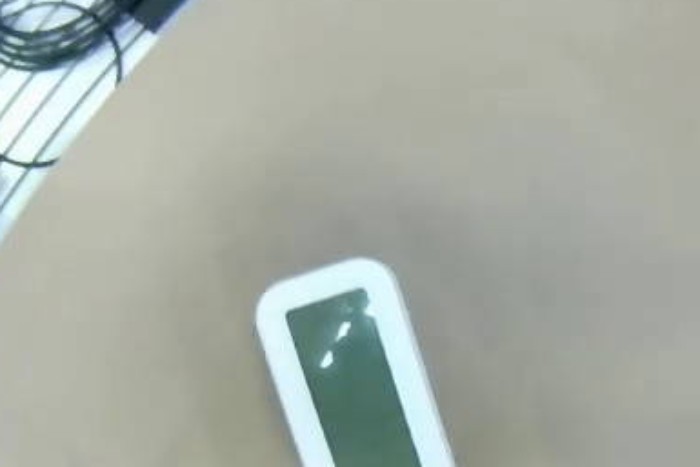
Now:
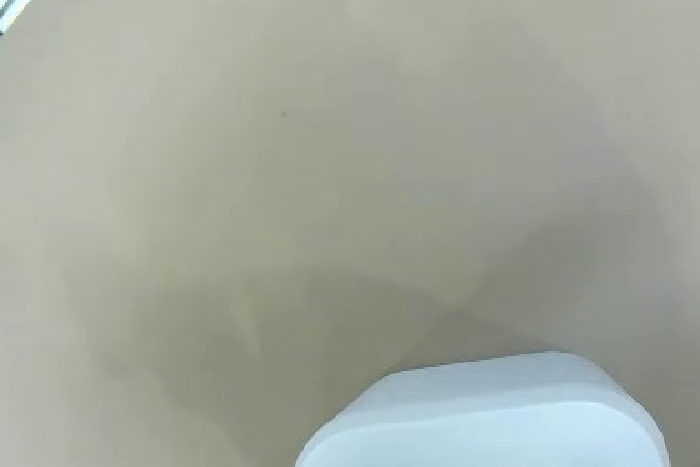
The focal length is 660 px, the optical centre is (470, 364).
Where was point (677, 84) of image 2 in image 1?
[392, 143]
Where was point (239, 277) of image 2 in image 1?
[214, 255]
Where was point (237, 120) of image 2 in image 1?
[205, 186]
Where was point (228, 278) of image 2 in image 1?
[209, 257]
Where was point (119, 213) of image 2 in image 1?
[150, 234]
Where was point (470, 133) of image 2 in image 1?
[307, 179]
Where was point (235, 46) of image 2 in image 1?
[200, 152]
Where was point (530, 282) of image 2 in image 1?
[340, 237]
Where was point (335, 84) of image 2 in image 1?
[248, 165]
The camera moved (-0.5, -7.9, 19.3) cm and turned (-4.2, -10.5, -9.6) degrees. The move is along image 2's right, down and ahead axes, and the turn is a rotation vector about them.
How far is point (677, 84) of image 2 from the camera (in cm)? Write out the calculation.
In image 1: (392, 143)
Lens distortion: too large to triangulate
Estimated depth: about 13.7 cm
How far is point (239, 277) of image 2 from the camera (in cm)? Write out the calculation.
In image 1: (214, 255)
Lens distortion: too large to triangulate
Estimated depth: about 15.3 cm
